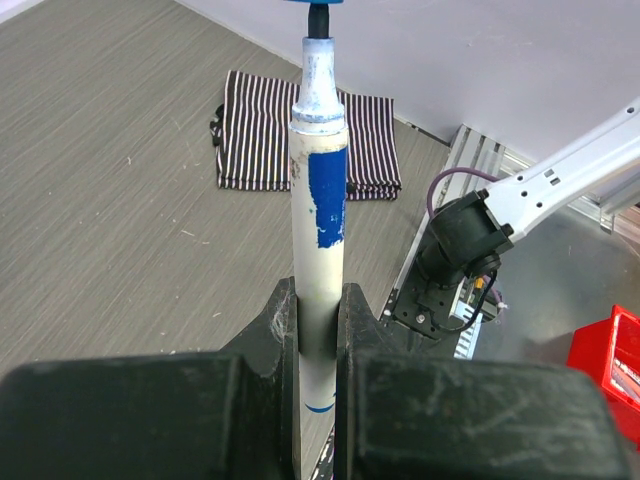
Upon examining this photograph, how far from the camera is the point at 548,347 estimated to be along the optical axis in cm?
53.4

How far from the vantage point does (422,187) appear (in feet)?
2.035

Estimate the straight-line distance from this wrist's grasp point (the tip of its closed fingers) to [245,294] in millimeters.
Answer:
340

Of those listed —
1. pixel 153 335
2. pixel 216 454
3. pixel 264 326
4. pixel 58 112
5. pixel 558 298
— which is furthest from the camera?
pixel 558 298

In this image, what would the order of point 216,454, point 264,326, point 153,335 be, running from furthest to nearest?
point 153,335, point 264,326, point 216,454

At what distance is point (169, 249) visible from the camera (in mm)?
480

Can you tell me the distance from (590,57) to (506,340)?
41.5 centimetres

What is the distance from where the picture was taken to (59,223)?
464 millimetres

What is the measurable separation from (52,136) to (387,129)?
0.485m

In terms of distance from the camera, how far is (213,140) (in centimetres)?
56.8

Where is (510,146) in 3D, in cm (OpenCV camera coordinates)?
(34.3, -17.2, 70.3)

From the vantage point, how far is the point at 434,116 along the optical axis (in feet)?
2.359

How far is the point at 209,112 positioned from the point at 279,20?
0.787ft

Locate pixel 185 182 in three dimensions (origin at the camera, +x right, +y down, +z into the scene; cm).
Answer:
(-18.2, -8.0, 52.9)

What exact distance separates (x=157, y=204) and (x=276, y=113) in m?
0.230

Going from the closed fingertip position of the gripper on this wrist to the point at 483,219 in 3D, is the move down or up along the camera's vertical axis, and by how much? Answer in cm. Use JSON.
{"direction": "up", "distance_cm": 4.1}

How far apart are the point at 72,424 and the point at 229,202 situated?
513 millimetres

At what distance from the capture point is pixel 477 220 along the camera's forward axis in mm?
419

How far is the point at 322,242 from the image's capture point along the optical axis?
10.6 cm

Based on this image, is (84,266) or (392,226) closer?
(84,266)

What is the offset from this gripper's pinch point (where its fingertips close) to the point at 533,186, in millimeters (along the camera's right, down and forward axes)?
(219, -73, 247)

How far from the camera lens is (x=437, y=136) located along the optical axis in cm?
74.6

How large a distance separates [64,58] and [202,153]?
0.868ft

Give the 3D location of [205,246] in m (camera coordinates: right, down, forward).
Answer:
(-0.144, 0.006, 0.492)

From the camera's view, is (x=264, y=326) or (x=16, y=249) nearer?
(x=264, y=326)

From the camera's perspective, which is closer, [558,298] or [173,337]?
[173,337]

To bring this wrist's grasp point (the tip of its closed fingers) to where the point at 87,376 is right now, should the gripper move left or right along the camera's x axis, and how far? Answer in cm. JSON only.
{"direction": "left", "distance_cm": 1.8}
